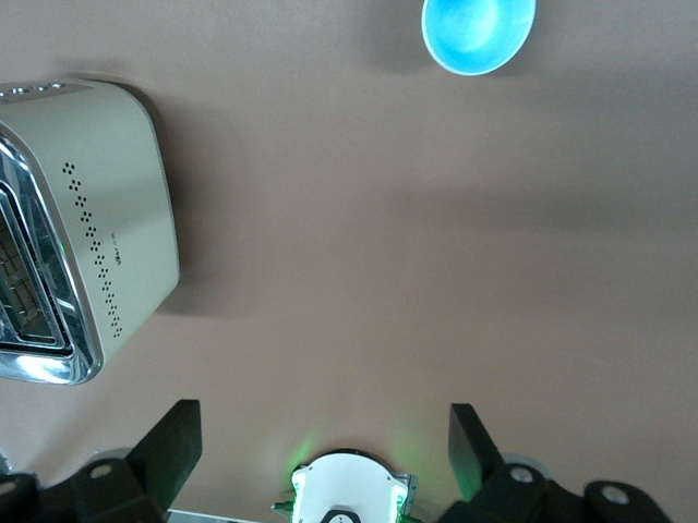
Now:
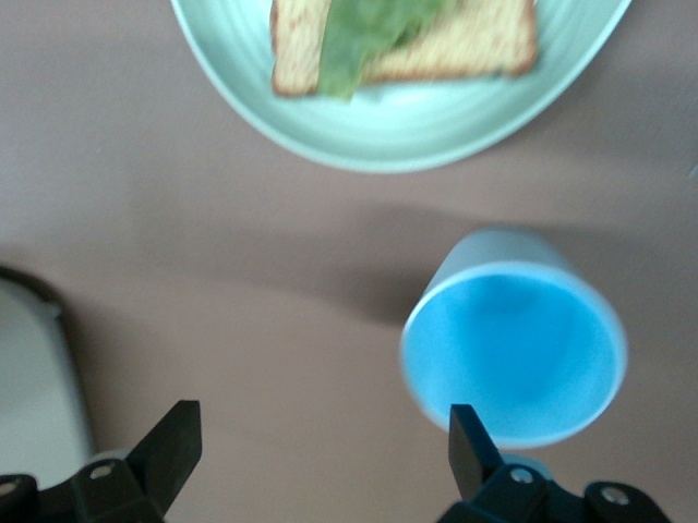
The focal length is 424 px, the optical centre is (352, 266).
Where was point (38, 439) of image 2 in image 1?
[153, 201]
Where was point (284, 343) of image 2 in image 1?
[327, 103]
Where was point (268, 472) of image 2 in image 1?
[316, 220]
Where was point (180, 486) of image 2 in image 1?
on the gripper
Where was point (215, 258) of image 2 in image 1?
[276, 41]
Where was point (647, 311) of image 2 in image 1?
[553, 30]
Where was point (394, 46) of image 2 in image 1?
out of view
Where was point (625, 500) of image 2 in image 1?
on the gripper
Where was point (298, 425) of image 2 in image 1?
[338, 172]
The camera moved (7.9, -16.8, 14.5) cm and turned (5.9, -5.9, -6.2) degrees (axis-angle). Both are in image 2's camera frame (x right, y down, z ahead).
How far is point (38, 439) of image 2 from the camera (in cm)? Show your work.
Match in image 1: (153, 201)
Lens distortion: small
Without the rotation = (153, 201) rotated by (-5.9, 5.9, 6.2) degrees = (211, 229)
Shift in y = 229 - 439 = -210 px
Pixels from centre = 229 - 266 = -37 px
Depth = (focal length * move down - pixels from centre * move ahead) / shift = (424 * (-16.8) - (-37) * 14.5) / (-210) = (-7123.2 - (-536.5)) / (-210) = -6586.7 / (-210) = 31.4 cm
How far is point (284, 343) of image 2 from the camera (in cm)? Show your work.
Match in image 1: (327, 103)
Lens distortion: small
Without the rotation = (327, 103) rotated by (-5.9, 5.9, 6.2) degrees = (386, 152)
Shift in y = 152 - 343 = -191 px
Pixels from centre = 152 - 266 = -114 px
Depth = (focal length * move down - pixels from centre * move ahead) / shift = (424 * (-16.8) - (-114) * 14.5) / (-191) = (-7123.2 - (-1653)) / (-191) = -5470.2 / (-191) = 28.6 cm
